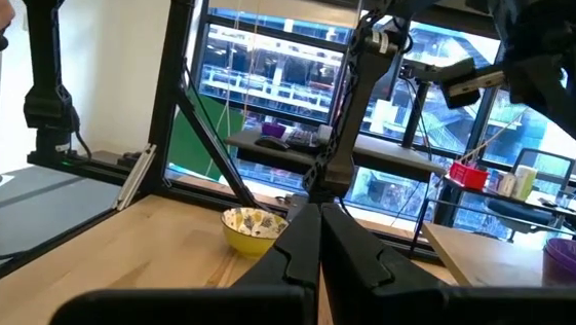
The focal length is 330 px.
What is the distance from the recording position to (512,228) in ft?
9.218

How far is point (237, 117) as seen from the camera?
331.6cm

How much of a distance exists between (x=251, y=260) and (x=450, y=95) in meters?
0.389

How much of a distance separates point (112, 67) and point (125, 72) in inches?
4.99

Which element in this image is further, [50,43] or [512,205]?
[512,205]

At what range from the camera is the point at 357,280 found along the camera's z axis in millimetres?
64

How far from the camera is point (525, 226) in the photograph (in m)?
2.723

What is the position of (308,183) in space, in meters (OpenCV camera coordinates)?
(0.043, 0.044, 0.697)

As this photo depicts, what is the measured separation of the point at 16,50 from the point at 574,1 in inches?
122.98

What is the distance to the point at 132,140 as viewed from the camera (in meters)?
3.310

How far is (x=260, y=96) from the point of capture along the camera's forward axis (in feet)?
11.148

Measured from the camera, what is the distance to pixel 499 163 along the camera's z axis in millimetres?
3396

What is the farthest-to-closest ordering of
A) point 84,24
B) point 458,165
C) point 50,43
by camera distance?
point 84,24
point 458,165
point 50,43

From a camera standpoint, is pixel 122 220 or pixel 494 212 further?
pixel 494 212

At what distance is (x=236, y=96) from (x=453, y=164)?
2117mm

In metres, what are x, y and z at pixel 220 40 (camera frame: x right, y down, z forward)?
(-0.688, -1.238, 3.358)

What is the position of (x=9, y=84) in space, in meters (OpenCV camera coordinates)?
(-2.013, -0.561, 2.379)

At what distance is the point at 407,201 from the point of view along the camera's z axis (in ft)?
10.784

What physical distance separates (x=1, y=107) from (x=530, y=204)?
3855 mm

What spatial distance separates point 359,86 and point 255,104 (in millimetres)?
2889

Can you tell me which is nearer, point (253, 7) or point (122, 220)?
point (122, 220)

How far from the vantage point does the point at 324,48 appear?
10.941ft

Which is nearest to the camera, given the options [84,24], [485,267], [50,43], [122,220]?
[485,267]
